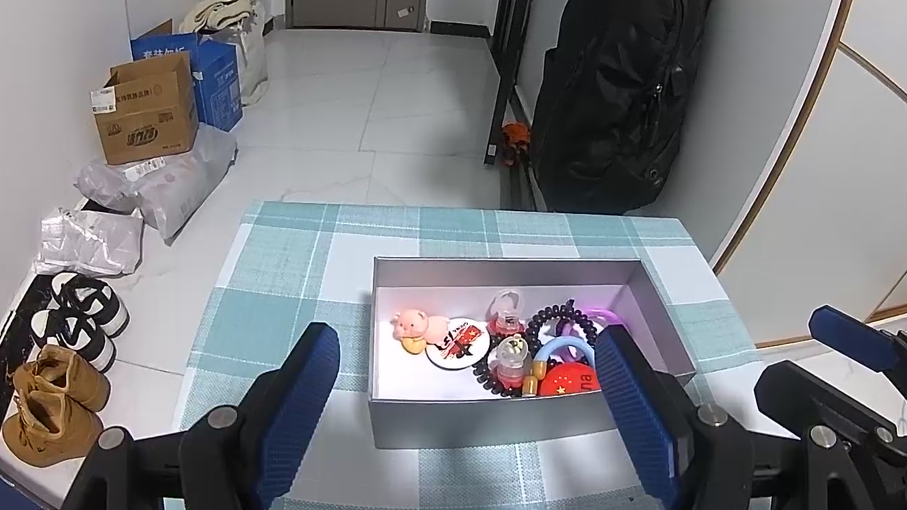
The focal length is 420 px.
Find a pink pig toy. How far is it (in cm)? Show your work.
Pixel: (418, 329)
Edge pixels: (393, 334), (448, 326)
Apparent size = √((448 − 393)² + (334 − 326)²) = 56 px
Real size ≈ 3.6 cm
Distance from the camera = focal length × real size / apparent size = 420 × 3.6 / 56 = 27.0 cm
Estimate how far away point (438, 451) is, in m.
0.22
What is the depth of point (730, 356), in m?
0.29
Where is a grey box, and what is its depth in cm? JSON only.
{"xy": [422, 406], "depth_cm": 18.1}
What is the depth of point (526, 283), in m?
0.28
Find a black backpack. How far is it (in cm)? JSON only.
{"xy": [623, 61], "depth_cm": 45.2}
